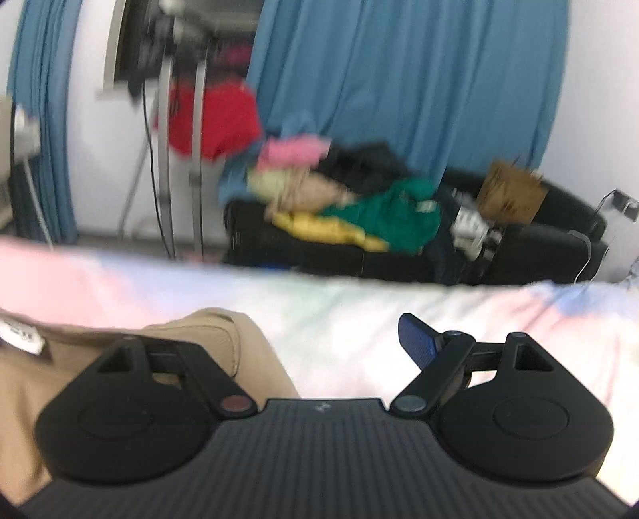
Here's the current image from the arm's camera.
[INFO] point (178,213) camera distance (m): 1.35
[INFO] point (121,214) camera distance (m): 1.35
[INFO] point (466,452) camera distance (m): 0.04
